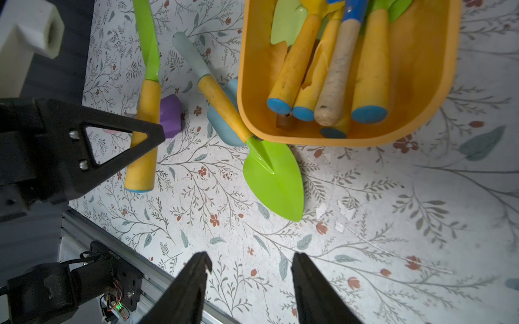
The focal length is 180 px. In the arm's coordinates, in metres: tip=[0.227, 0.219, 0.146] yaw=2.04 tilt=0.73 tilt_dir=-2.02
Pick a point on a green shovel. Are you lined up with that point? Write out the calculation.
Green shovel: at (271, 168)
Going straight down, the gripper lands at: (308, 215)
Gap right in the picture ≈ -0.046 m
Gap up in the picture ≈ 0.053 m
Picture right, in the arm's axes = (cos(yaw), sin(yaw)) = (cos(2.04), sin(2.04)) = (-0.452, 0.892)
Picture up, in the arm's axes = (-sin(yaw), cos(yaw)) = (-0.892, -0.452)
Move = gap right * picture right + gap up * picture up = -0.046 * (-0.452, 0.892) + 0.053 * (-0.892, -0.452) = (-0.026, -0.065) m
Goal = tip + move = (0.227, 0.219) + (-0.026, -0.065) = (0.201, 0.154) m
Length of the move = sqrt((-0.026)^2 + (-0.065)^2) = 0.070 m
Lined up (within 0.02 m)? 0.070 >= 0.02, so no
